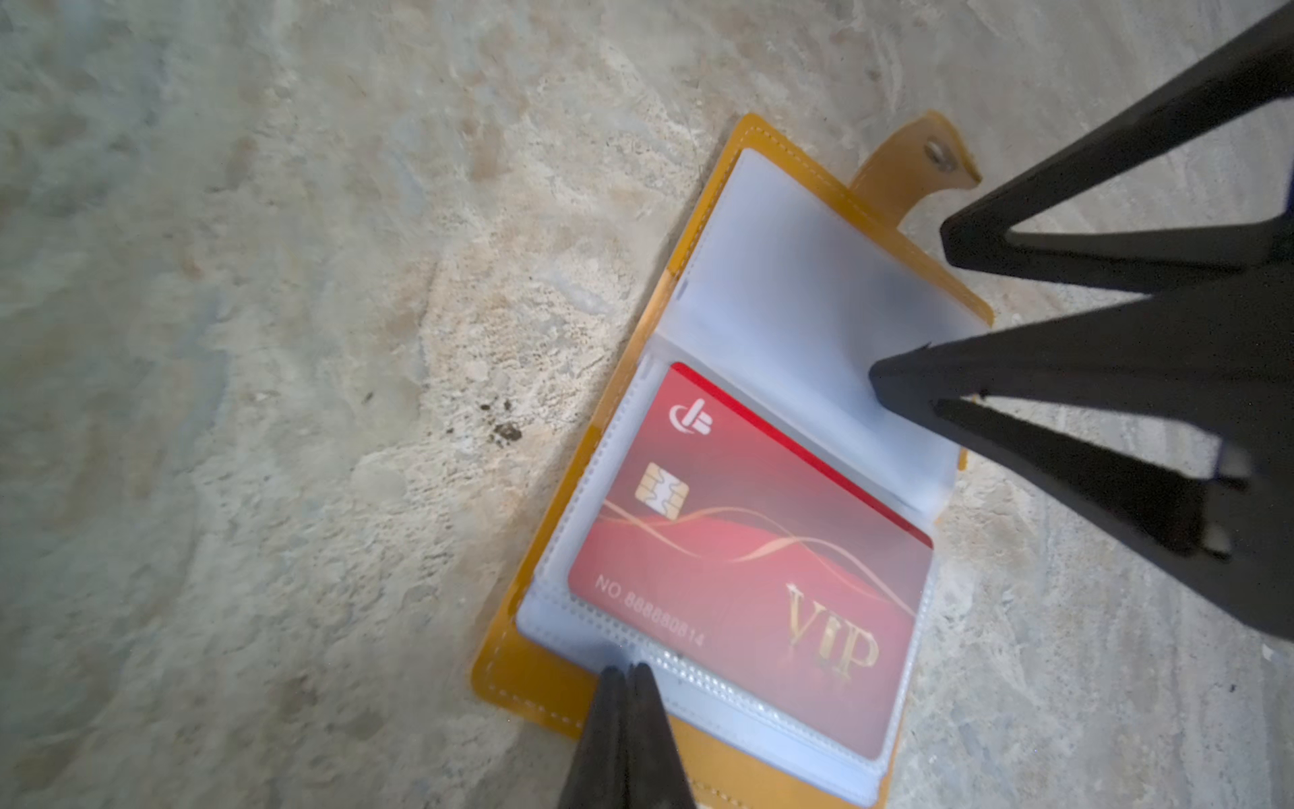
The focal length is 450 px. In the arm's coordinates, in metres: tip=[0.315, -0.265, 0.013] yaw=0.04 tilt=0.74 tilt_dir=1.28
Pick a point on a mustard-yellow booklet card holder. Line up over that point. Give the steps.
Mustard-yellow booklet card holder: at (524, 690)
Spot straight below the gripper: (609, 681)
Offset right in the picture ≈ -0.019 m
Offset up in the picture ≈ 0.001 m
Picture right, in the arm's axes = (cos(yaw), sin(yaw)) = (cos(0.04), sin(0.04)) = (0.999, 0.040)
Picture up, in the arm's axes = (-sin(yaw), cos(yaw)) = (-0.040, 0.999)
Move = offset right × picture right + offset up × picture up = -0.019 × (0.999, 0.040) + 0.001 × (-0.040, 0.999) = (-0.019, 0.000) m
Goal = tip + move = (0.315, -0.265) + (-0.019, 0.000) = (0.296, -0.265) m
Distance to move = √((-0.019)² + 0.000²) = 0.019 m
Lined up to begin with (within 0.02 m)? 0.019 < 0.02, so yes
